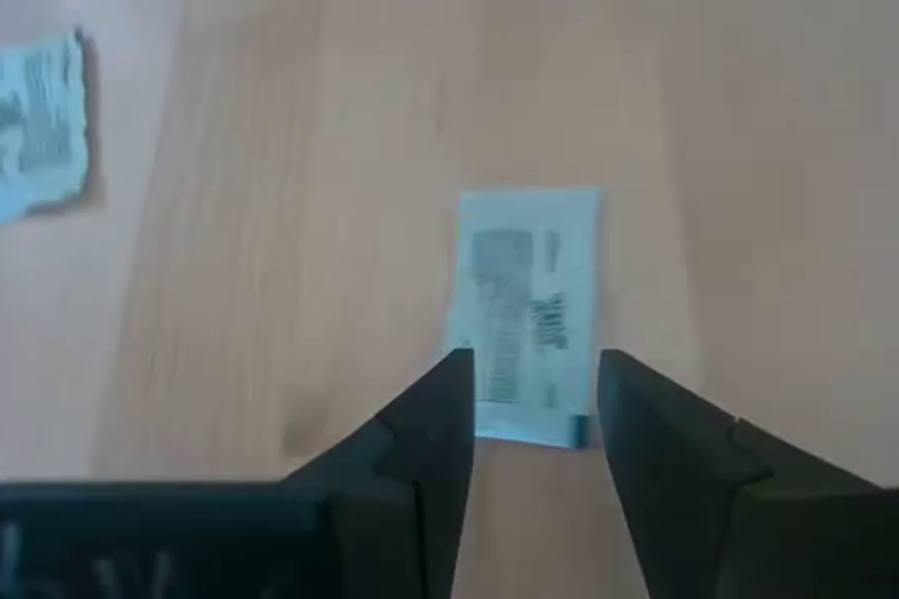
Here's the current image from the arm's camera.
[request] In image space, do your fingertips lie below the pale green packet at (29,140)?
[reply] Yes.
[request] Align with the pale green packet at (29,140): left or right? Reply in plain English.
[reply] In the photo, the pale green packet at (29,140) is found to the left of the gripper.
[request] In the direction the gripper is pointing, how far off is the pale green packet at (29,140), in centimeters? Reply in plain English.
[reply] The forward offset of the pale green packet at (29,140) from the gripper's fingertips along the gripper's pointing direction is 6.7 centimeters.
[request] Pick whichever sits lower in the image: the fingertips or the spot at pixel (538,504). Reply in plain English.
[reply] The spot at pixel (538,504) is lower in the image.
